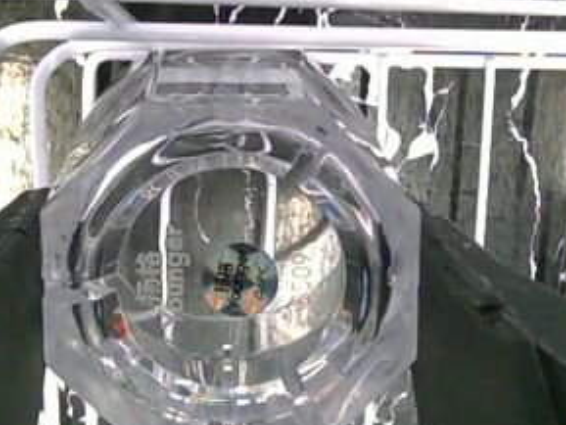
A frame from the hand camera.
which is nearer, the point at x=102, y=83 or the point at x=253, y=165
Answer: the point at x=253, y=165
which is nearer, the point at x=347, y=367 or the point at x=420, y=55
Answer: the point at x=347, y=367
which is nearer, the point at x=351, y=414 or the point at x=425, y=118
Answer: the point at x=351, y=414
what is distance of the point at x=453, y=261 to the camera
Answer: approximately 0.114 m
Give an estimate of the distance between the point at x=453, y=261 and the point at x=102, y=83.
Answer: approximately 0.136 m
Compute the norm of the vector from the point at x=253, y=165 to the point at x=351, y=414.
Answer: approximately 0.048 m
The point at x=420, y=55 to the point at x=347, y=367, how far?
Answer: approximately 0.117 m
